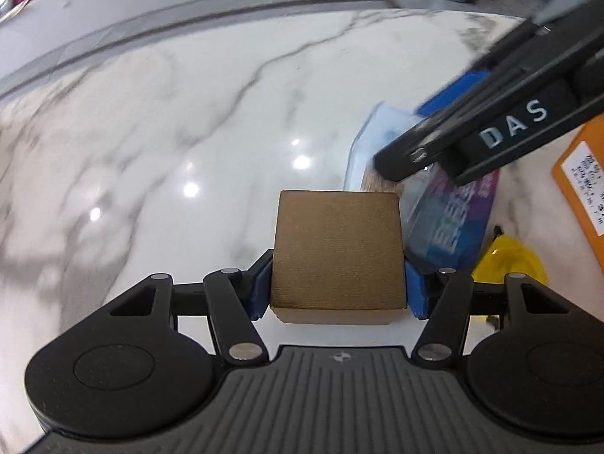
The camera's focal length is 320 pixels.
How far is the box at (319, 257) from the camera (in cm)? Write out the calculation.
Actual size ≈ 5.2 cm
Edge pixels: (273, 256), (403, 259)
Size in pixels = sqrt((403 - 273)^2 + (259 - 256)^2) = 130 px
Distance from the camera = focal length * actual size / size in pixels = 320 * 5.2 / 130 = 12.8 cm
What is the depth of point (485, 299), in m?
0.089
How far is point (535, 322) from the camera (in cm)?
6.3
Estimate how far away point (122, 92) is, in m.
0.244
